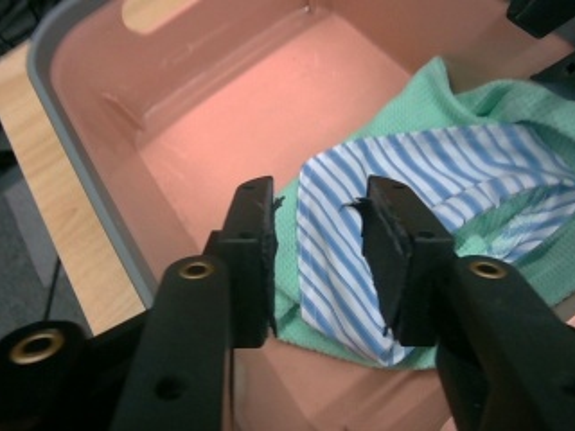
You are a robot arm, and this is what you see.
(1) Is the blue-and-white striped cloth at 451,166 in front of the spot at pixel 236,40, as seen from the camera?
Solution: yep
